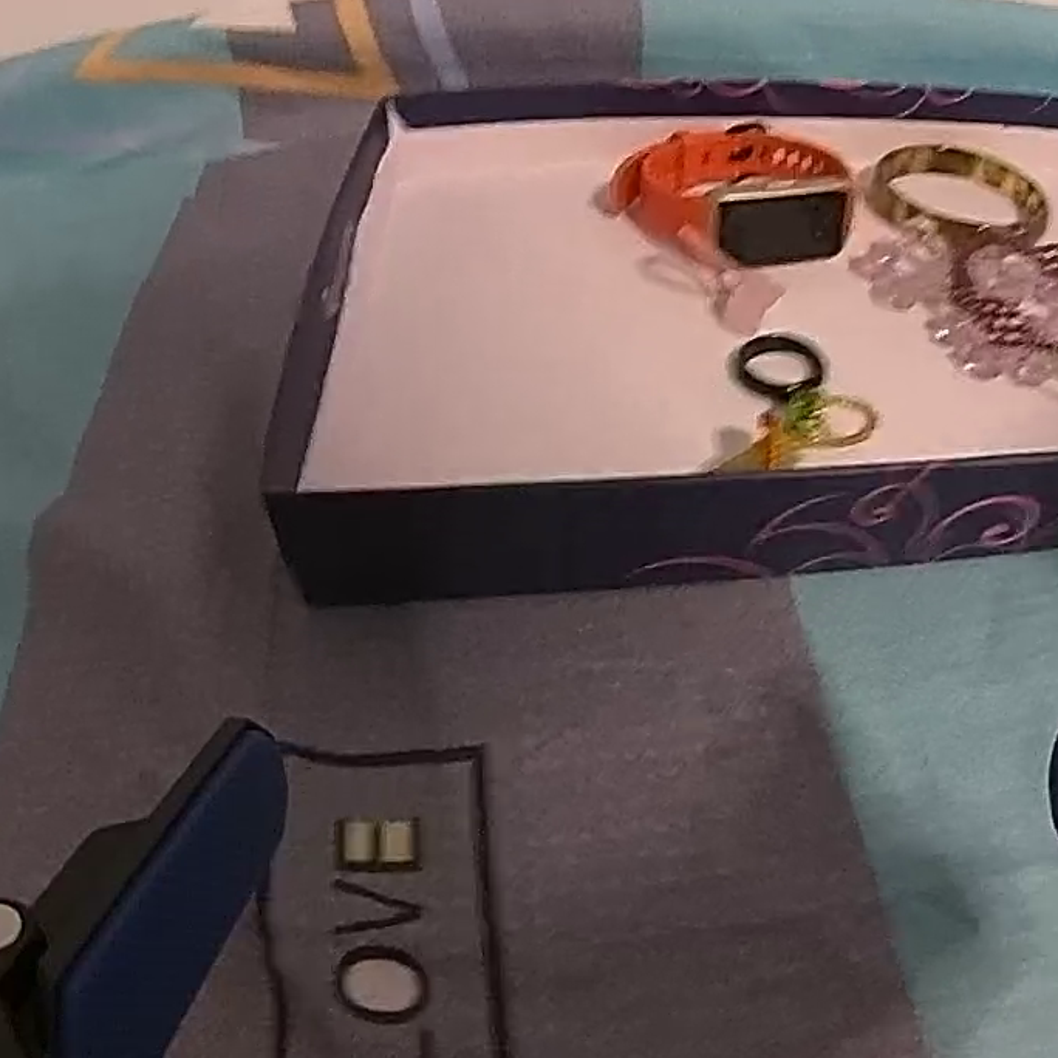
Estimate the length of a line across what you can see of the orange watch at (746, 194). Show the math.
Physical size ≈ 7.4 cm
Edges: (607, 189), (853, 198)
Apparent size = √((853 - 607)² + (198 - 189)²) = 246 px
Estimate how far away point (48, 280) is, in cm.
26.9
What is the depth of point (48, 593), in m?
0.176
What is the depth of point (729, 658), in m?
0.177
